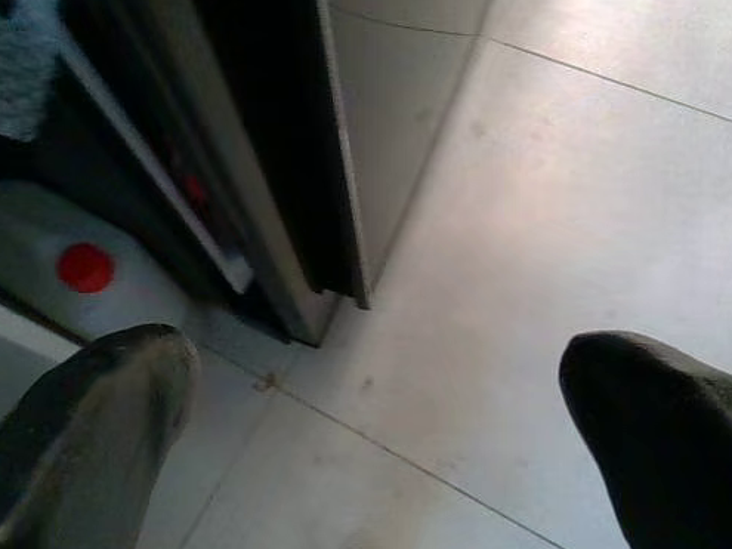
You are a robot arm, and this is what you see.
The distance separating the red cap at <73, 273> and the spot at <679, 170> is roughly 68 centimetres.
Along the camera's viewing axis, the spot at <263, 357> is 68 centimetres out.
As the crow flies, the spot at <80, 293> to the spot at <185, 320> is 15 centimetres.
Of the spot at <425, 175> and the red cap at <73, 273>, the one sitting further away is the spot at <425, 175>.
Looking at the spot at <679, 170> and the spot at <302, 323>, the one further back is the spot at <679, 170>.
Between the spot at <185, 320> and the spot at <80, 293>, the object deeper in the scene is the spot at <185, 320>.
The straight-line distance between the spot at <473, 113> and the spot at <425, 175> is 11 centimetres.
